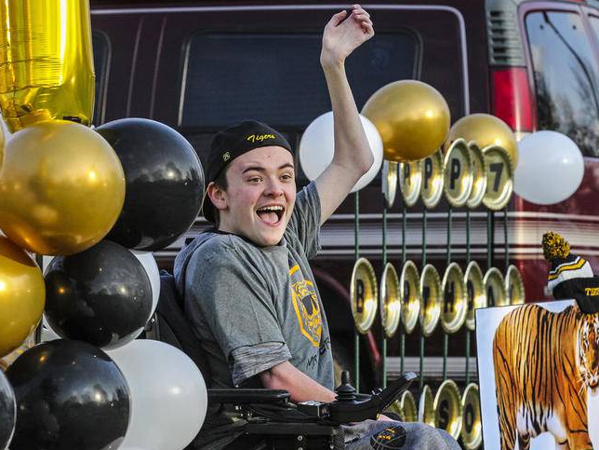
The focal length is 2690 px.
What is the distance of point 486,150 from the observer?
33.6 feet

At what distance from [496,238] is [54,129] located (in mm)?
7849

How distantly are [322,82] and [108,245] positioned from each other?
7.67m

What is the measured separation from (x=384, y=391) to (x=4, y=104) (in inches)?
46.9

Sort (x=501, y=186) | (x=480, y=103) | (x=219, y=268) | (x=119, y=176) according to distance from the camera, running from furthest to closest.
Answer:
(x=480, y=103) > (x=501, y=186) > (x=219, y=268) > (x=119, y=176)

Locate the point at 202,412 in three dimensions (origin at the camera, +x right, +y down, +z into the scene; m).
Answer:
(-0.20, 0.39, 5.63)

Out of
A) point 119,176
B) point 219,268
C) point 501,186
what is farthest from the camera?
point 501,186

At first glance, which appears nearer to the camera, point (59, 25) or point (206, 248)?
point (59, 25)

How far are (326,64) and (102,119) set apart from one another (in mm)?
5391

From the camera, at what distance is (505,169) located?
10.4 meters

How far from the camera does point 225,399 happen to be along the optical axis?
6106 mm

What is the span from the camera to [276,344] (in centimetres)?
652

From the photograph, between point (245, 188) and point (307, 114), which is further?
point (307, 114)

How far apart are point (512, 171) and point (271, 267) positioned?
3.65 metres

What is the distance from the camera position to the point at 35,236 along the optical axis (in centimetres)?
456

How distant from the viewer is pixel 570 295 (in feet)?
28.5

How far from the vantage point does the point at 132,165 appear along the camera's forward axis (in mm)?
5111

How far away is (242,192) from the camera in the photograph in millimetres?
7058

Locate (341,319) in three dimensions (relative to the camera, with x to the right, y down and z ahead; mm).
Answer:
(193, 428, 12251)

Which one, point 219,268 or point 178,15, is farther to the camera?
point 178,15

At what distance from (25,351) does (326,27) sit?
10.3 feet

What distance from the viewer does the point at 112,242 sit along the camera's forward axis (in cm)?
507

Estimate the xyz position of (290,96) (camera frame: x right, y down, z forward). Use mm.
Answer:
(-42, -603, 12620)
